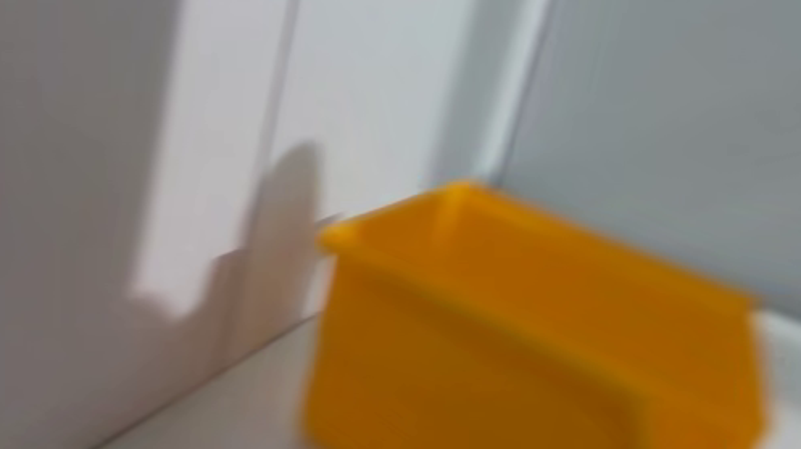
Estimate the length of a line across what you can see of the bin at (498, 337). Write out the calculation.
Actual size ≈ 22.4 cm
Edge pixels: (320, 342), (761, 387)
Apparent size = √((761 - 320)² + (387 - 342)²) = 443 px
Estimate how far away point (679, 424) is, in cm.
40.9
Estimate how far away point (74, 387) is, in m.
0.448
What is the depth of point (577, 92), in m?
0.852
